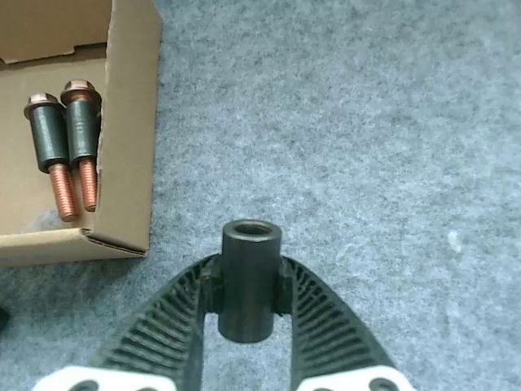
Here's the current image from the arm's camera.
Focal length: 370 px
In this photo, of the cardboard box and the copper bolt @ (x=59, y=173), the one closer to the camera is the cardboard box.
